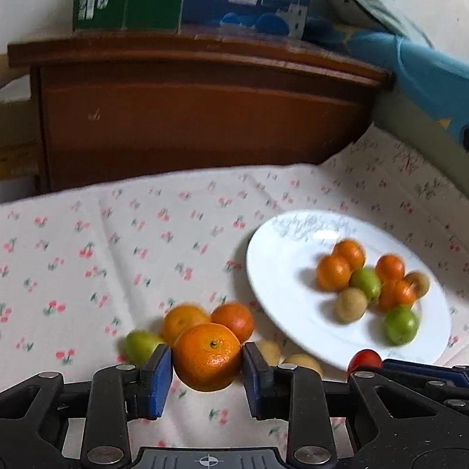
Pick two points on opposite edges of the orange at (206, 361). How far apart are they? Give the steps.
Real size ≈ 2.9 cm
Endpoints: (206, 323), (206, 391)
Size in the image = 391 − 323 = 68 px
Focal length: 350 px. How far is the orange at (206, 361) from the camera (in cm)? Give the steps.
Depth = focal length × real size / size in the image = 350 × 2.9 / 68 = 14.9 cm
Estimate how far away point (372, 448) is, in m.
0.058
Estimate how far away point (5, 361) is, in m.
0.212
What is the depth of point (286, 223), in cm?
35.3
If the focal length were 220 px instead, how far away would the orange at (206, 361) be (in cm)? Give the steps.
Depth = focal length × real size / size in the image = 220 × 2.9 / 68 = 9.4 cm
